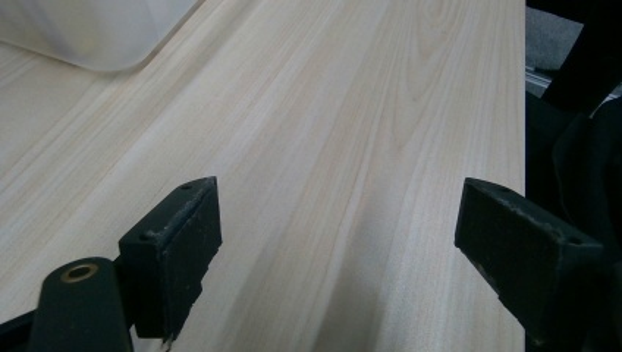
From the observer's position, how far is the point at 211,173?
0.488 ft

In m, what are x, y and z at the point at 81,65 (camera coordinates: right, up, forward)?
(-0.120, 0.058, 0.164)

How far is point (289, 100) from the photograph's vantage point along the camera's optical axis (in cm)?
17.7

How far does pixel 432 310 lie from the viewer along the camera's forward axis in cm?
13.0

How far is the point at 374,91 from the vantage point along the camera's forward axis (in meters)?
0.189

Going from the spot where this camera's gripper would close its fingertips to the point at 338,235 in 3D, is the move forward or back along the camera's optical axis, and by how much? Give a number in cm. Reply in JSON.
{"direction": "forward", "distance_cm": 2.8}

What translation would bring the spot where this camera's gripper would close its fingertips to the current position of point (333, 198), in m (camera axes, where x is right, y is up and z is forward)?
(0.001, -0.003, 0.037)

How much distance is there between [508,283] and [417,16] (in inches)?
8.57

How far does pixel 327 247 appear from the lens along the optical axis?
0.452 feet

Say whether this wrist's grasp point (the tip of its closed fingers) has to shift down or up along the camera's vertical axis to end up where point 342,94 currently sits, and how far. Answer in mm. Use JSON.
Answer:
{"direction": "up", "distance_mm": 55}

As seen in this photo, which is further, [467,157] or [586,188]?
[586,188]

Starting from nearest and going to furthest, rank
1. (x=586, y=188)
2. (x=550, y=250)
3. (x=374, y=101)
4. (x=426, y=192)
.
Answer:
(x=550, y=250) < (x=426, y=192) < (x=374, y=101) < (x=586, y=188)

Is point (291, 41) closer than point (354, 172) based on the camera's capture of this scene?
No

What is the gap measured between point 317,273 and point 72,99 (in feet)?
0.489

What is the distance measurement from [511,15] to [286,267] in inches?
10.57

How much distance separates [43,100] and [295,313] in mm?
160

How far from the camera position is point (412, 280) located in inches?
5.32

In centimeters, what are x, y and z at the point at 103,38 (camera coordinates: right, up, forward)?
(-9.7, 6.4, 14.7)

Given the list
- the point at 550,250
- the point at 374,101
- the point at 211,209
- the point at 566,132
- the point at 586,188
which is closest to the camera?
the point at 550,250

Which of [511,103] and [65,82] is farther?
[511,103]

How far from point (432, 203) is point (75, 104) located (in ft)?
0.602

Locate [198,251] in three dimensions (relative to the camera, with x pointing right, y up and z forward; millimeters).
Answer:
(-28, -19, 80)

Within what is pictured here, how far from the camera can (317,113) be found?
17.5 cm

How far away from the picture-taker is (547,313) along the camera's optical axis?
6.5cm

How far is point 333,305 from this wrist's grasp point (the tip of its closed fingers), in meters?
0.046

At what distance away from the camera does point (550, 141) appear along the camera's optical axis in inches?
11.23

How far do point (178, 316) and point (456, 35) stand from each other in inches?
9.75
